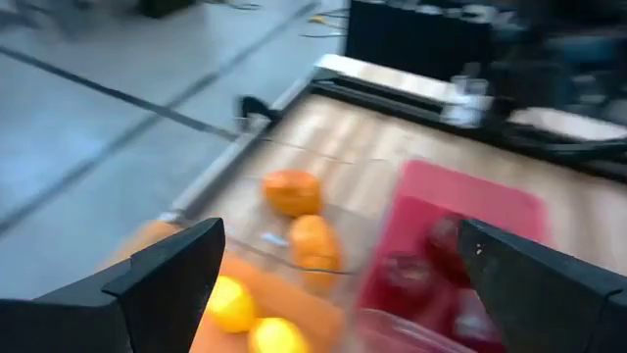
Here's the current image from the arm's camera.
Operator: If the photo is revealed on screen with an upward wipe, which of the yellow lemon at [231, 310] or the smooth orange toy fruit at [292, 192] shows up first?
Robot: The yellow lemon
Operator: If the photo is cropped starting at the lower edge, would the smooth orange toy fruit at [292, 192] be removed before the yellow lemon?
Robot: No
